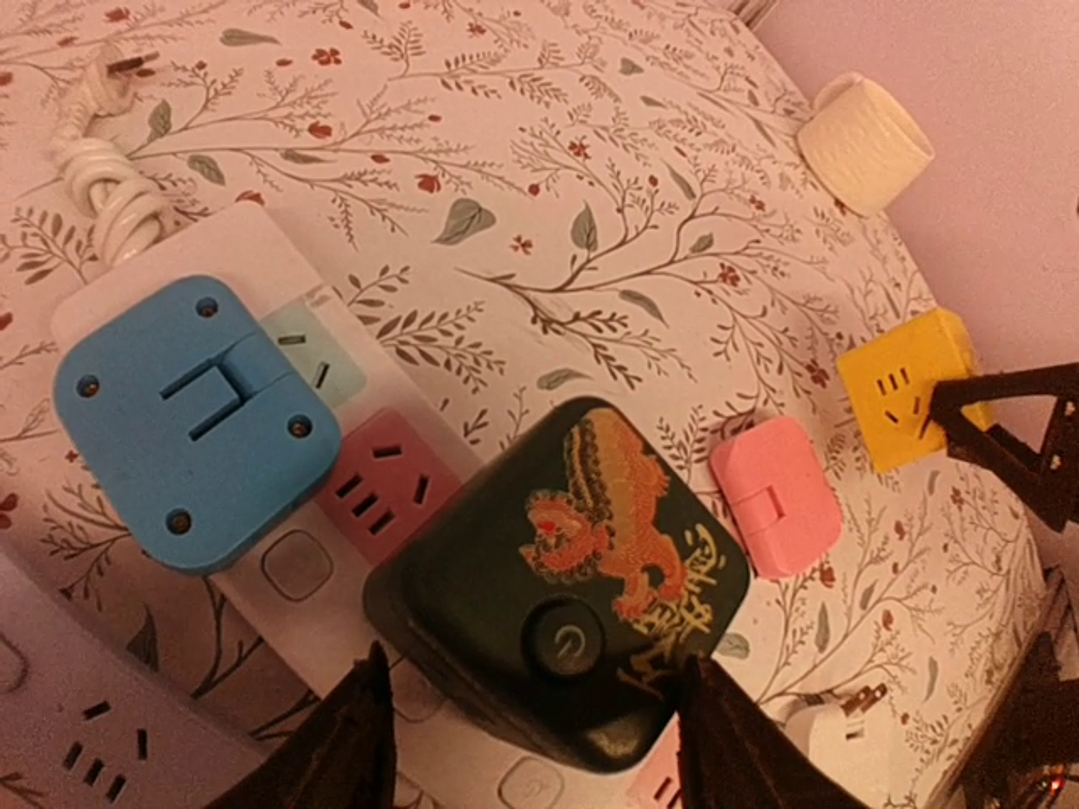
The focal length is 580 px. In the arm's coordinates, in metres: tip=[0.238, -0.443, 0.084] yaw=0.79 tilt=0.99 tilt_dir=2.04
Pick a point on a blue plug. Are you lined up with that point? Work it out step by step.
Blue plug: at (204, 437)
Where the gripper would land, going straight down: (536, 687)
Gap right in the picture ≈ -0.068 m
Gap up in the picture ≈ 0.048 m
Picture right, in the arm's axes = (cos(yaw), sin(yaw)) = (cos(0.79), sin(0.79)) = (0.704, 0.710)
Picture up, in the arm's axes = (-sin(yaw), cos(yaw)) = (-0.710, 0.704)
Move = gap right × picture right + gap up × picture up = -0.068 × (0.704, 0.710) + 0.048 × (-0.710, 0.704) = (-0.082, -0.014) m
Target = tip + move = (0.238, -0.443) + (-0.082, -0.014) = (0.156, -0.457) m
Length of the move = √((-0.082)² + (-0.014)²) = 0.083 m
Lined up (within 0.02 m)? 0.083 ≥ 0.02, so no
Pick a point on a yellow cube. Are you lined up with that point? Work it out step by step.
Yellow cube: at (889, 375)
Where the gripper would land, going straight down: (536, 687)
Gap right in the picture ≈ 0.182 m
Gap up in the picture ≈ 0.115 m
Picture right, in the arm's axes = (cos(yaw), sin(yaw)) = (cos(0.79), sin(0.79)) = (0.704, 0.710)
Picture up, in the arm's axes = (-sin(yaw), cos(yaw)) = (-0.710, 0.704)
Move = gap right × picture right + gap up × picture up = 0.182 × (0.704, 0.710) + 0.115 × (-0.710, 0.704) = (0.046, 0.210) m
Target = tip + move = (0.238, -0.443) + (0.046, 0.210) = (0.284, -0.233) m
Length of the move = √(0.046² + 0.210²) = 0.215 m
Lined up (within 0.02 m)? 0.215 ≥ 0.02, so no
